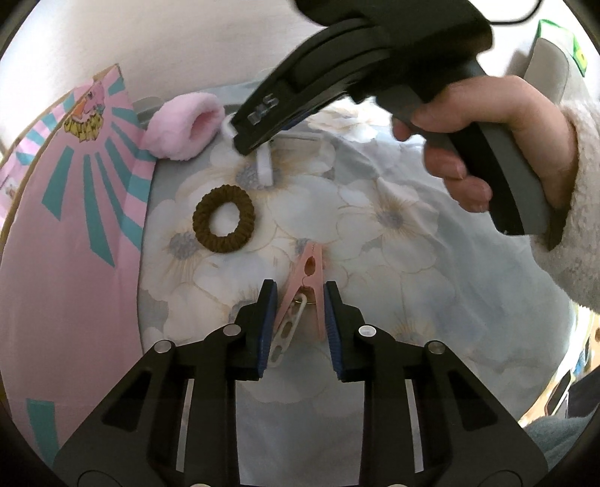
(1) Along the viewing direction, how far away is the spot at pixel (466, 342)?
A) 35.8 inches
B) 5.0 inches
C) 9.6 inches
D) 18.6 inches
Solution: B)
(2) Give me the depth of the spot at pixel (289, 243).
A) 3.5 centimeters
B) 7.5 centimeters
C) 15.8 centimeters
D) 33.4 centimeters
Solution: C)
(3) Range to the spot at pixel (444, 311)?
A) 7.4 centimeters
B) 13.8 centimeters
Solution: B)
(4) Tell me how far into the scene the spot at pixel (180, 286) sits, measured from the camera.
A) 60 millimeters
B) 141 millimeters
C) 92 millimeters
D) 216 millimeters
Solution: B)
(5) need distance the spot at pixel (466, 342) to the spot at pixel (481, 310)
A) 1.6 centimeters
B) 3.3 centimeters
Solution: B)
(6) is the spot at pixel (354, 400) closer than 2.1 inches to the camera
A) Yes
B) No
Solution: B)
